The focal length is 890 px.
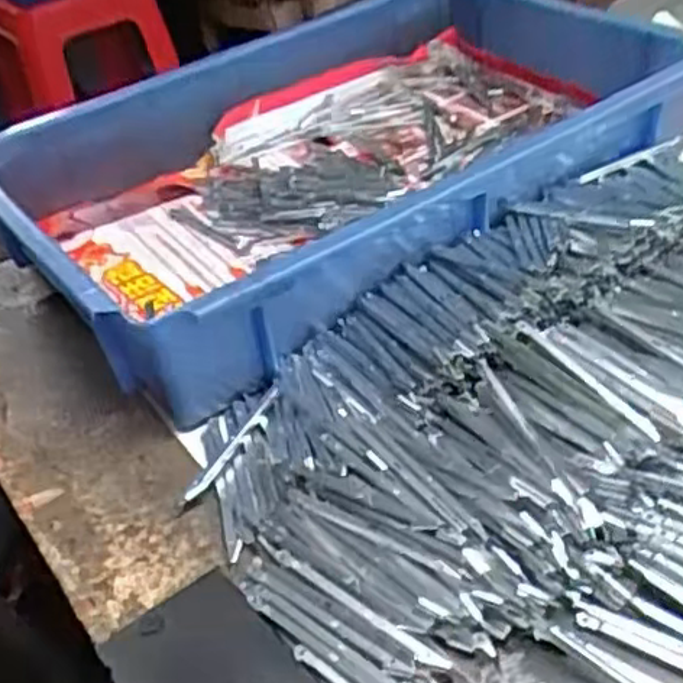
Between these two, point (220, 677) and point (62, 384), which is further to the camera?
point (62, 384)

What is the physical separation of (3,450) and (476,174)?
0.974 feet

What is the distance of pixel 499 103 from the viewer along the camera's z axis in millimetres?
734

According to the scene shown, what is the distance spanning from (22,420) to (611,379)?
31.8 centimetres

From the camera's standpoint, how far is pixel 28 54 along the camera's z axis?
7.959ft

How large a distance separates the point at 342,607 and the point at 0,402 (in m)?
0.265

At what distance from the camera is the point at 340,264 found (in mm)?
471

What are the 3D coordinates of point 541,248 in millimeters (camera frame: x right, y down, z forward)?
(104, -49, 461)

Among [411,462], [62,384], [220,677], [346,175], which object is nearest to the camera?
[220,677]

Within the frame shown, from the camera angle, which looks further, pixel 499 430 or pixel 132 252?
pixel 132 252

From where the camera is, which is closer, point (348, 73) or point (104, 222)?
point (104, 222)

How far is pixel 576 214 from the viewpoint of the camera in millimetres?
496

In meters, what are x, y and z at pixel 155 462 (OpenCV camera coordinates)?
(-0.096, 0.063, 0.462)

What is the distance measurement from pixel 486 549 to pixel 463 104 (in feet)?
1.590

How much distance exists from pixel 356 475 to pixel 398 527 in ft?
0.122

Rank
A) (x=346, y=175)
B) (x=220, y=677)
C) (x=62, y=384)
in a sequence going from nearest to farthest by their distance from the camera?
1. (x=220, y=677)
2. (x=62, y=384)
3. (x=346, y=175)

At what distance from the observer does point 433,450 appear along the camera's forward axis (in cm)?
39.6

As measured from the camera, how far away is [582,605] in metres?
0.348

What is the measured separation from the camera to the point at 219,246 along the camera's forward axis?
0.621 meters

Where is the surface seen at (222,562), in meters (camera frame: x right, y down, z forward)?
(-0.053, 0.099, 0.398)

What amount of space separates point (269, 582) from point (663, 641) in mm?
160

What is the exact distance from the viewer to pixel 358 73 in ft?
2.530

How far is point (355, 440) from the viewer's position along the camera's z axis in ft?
1.340
